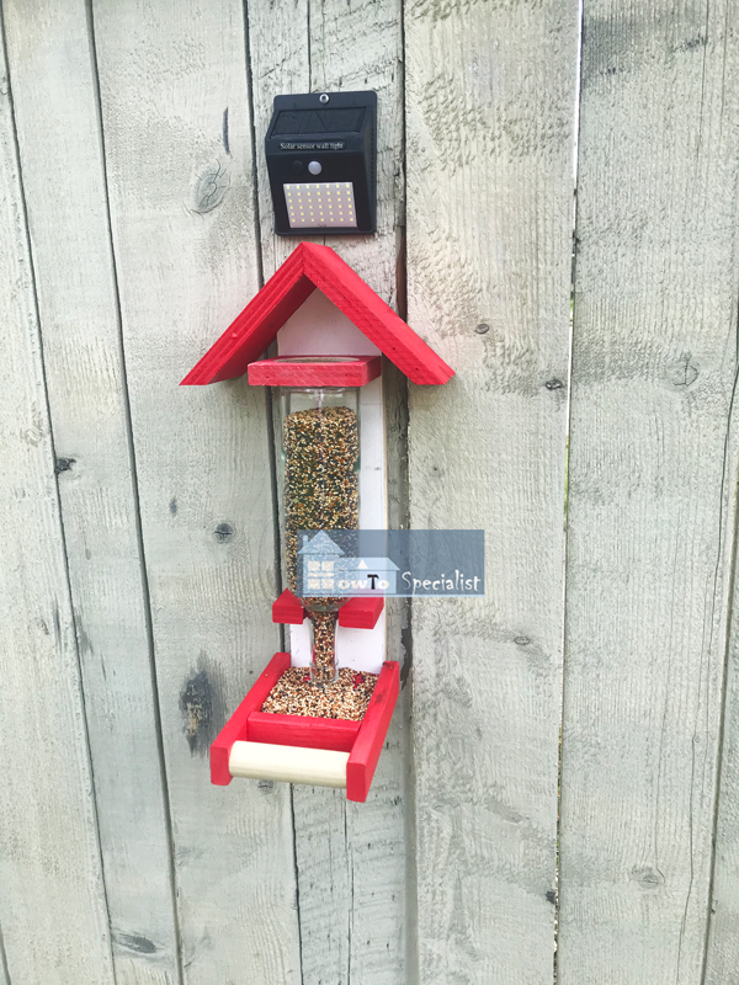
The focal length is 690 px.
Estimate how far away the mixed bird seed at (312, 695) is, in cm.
92.8
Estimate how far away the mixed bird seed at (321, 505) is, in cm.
82.8
